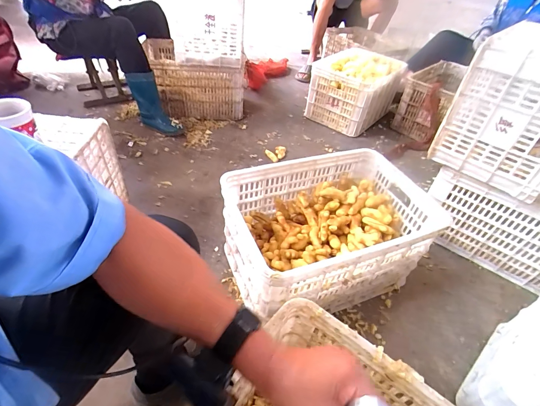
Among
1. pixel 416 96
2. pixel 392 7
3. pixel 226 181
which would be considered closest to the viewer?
pixel 226 181

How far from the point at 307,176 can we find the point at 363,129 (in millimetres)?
800

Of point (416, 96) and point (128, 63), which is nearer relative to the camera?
point (128, 63)

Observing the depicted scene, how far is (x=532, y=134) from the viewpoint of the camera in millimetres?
699

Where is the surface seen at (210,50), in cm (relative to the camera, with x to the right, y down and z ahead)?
(-25.9, -65.9, 127.0)

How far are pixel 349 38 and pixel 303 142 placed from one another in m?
1.256

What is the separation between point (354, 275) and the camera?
0.710 m

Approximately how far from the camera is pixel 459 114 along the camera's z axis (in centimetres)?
80.1

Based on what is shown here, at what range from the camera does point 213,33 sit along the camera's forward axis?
4.046ft

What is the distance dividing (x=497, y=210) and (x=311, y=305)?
0.710 m

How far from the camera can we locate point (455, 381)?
0.736 m

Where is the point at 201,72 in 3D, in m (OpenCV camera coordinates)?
(-0.336, -0.641, 1.447)

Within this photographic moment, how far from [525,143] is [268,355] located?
32.31 inches

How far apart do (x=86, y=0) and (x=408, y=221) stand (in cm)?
147.7

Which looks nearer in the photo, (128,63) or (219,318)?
(219,318)

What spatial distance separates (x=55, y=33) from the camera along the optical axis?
4.217 ft

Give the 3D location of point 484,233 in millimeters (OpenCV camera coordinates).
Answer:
(689, 97, 940)

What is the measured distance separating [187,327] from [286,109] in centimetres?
167.1

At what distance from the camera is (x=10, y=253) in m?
0.208

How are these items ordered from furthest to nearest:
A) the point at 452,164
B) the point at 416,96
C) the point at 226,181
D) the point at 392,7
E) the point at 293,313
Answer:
1. the point at 392,7
2. the point at 416,96
3. the point at 452,164
4. the point at 226,181
5. the point at 293,313

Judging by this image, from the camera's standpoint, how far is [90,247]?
261 millimetres

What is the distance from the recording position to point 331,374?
264 millimetres
